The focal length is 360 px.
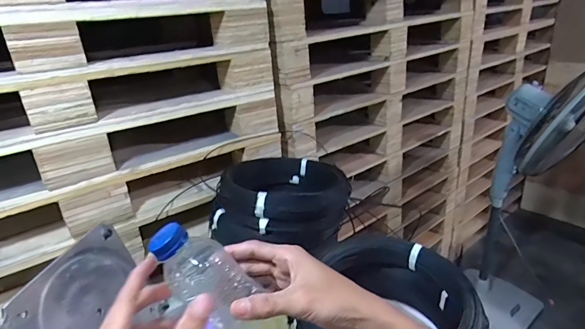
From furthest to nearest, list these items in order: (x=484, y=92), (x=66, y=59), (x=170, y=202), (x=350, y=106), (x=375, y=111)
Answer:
(x=484, y=92)
(x=375, y=111)
(x=350, y=106)
(x=170, y=202)
(x=66, y=59)

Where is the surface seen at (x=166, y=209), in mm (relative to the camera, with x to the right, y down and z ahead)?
(-326, 118, 936)

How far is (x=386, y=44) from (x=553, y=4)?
1.309 metres

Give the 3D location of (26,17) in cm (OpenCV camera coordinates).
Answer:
(-49.3, -27.2, 66.9)

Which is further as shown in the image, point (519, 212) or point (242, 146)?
point (519, 212)

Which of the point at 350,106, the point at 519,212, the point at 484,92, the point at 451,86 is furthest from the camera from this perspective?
the point at 519,212

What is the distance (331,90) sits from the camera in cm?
150.8

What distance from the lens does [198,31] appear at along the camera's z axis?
129.8 cm

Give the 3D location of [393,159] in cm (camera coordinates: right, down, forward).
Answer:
(41.4, -1.9, 147.7)

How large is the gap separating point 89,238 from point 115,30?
0.910m

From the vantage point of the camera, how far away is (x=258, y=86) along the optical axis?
0.990 meters

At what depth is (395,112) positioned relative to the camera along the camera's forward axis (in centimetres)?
136.4

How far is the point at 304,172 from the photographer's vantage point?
0.971m

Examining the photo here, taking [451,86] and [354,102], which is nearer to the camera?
[354,102]

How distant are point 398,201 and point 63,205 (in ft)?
4.035

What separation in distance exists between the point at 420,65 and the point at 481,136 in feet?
2.431

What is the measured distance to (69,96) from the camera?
73.8cm

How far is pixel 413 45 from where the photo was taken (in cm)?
161.8

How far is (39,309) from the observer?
1.266 feet

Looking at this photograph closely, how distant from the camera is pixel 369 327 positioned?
0.338 metres

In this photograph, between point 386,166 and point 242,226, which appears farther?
point 386,166

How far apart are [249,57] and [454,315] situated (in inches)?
29.54

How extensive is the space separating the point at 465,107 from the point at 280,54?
1.054m
